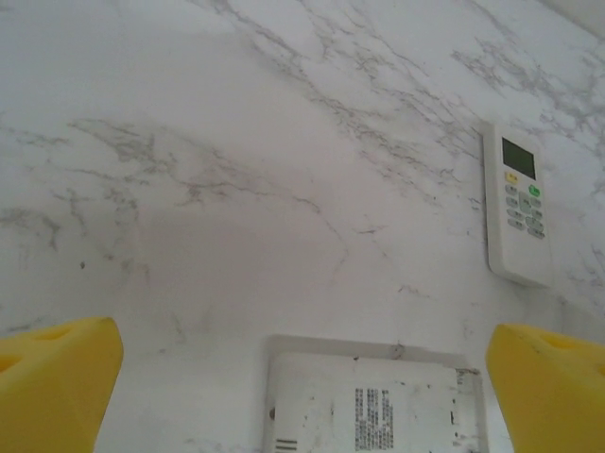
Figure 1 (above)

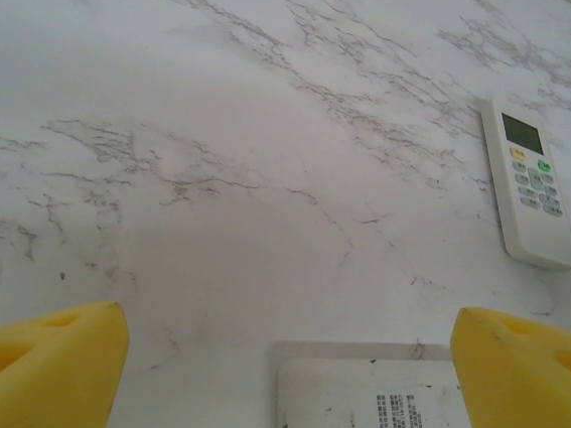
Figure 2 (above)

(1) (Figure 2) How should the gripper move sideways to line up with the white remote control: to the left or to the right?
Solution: right
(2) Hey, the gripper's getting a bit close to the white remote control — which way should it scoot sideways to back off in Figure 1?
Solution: left
